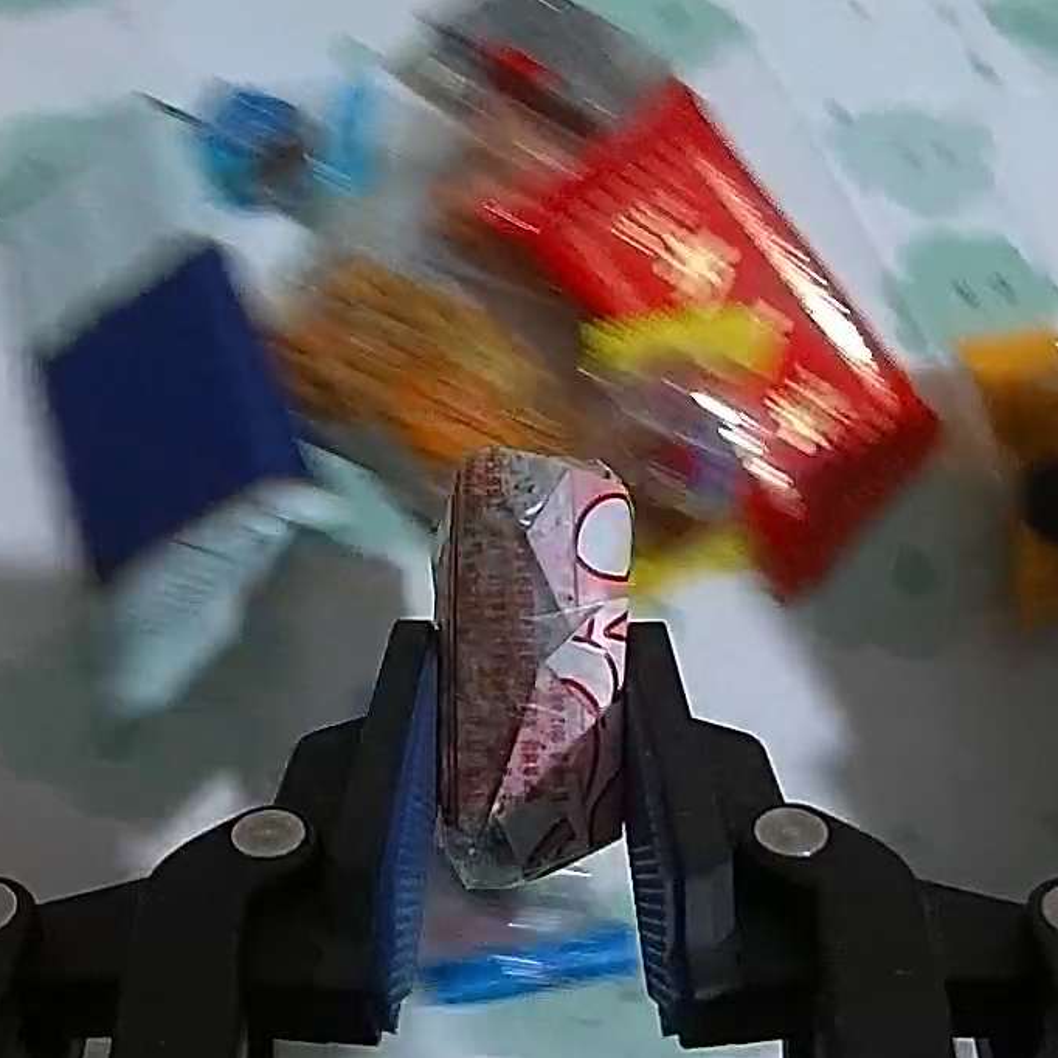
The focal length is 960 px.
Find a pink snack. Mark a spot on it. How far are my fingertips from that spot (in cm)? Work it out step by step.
Where the fingertips would meet: at (531, 657), depth ≈ 13.1 cm
Pink snack: at (532, 560), depth ≈ 11.0 cm
Forward = object depth - fingertip depth = 11.0 - 13.1 = -2.1 cm
Right of the fingertips ≈ 0.0 cm
Down from the fingertips ≈ -1.7 cm
Distance = √(forward² + right² + down²) = √((-2.1)² + 0.0² + (-1.7)²) = 2.7 cm
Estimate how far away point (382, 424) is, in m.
0.19
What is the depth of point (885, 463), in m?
0.21
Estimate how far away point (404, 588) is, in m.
0.19
